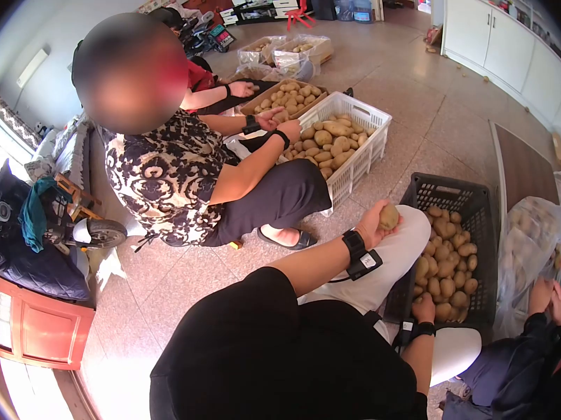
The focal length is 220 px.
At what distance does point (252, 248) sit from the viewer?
966 mm

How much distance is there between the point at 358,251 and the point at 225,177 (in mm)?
333

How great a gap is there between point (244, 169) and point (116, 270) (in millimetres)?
1316

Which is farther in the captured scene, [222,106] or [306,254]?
[222,106]

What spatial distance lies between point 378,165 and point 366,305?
77.2cm

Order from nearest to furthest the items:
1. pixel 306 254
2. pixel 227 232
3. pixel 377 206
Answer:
1. pixel 306 254
2. pixel 377 206
3. pixel 227 232

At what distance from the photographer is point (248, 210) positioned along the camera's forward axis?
59.1 centimetres

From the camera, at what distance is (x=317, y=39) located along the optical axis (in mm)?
1477

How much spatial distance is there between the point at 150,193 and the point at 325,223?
71.4 cm

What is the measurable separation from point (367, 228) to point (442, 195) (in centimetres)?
50.5

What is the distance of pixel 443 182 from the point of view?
58.4cm

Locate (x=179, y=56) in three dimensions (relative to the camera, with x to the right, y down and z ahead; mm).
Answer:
(-272, -425, 435)

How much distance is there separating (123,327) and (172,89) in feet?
4.427

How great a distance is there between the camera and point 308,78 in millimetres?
1250

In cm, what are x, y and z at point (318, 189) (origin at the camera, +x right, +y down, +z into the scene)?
(10.2, -5.5, 57.1)

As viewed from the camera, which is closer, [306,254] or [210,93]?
[306,254]

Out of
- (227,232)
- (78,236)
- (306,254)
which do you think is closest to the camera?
(306,254)

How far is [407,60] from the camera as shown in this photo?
1.506 meters

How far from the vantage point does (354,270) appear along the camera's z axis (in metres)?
0.384

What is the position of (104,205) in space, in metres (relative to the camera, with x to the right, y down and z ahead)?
(-1.729, -0.058, 1.607)

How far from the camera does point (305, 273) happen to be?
0.357 m

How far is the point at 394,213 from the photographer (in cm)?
42.9

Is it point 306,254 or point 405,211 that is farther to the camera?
point 405,211
